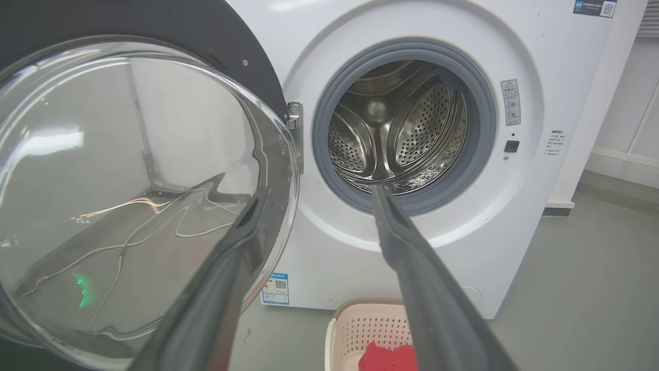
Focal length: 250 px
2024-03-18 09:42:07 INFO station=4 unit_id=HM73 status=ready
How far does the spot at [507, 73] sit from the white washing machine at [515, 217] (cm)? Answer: 28.5 centimetres
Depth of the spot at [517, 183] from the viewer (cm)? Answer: 48.8 centimetres
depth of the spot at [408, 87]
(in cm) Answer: 78.5 centimetres
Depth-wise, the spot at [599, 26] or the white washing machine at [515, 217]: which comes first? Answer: the spot at [599, 26]
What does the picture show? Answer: A gripper's two fingers reach toward an open white front-loading washing machine, with a basket holding something red on the floor below.
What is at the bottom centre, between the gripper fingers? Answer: It is a light pink basket with red cloth in it.
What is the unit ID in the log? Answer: The unit ID is HM73.
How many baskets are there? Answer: There is one basket.
